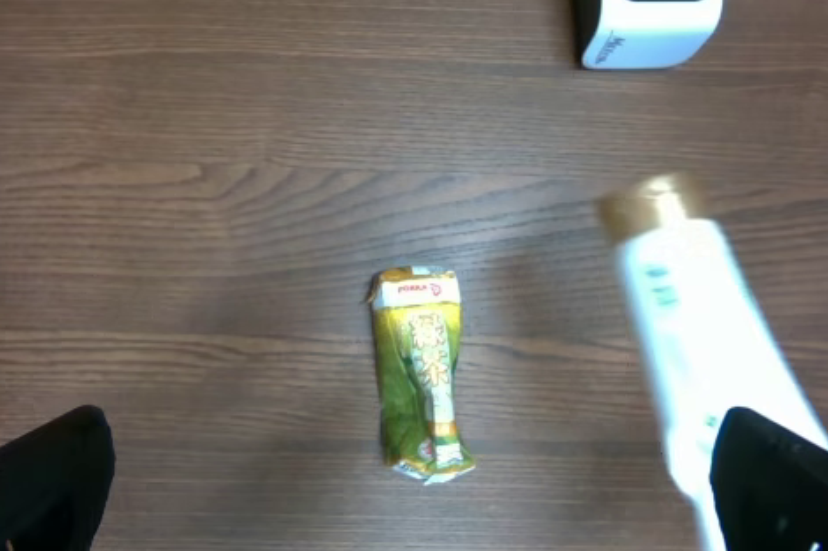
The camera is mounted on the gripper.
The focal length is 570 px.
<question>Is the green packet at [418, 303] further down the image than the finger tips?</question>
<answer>no</answer>
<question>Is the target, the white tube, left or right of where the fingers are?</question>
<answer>right</answer>
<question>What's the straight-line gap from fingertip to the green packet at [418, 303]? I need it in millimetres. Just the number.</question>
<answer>276</answer>
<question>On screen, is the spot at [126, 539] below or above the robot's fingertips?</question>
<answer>below</answer>
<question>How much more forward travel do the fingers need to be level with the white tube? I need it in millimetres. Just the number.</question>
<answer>121</answer>
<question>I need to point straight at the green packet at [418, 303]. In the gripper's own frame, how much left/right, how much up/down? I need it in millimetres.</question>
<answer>right: 10 and down: 129</answer>
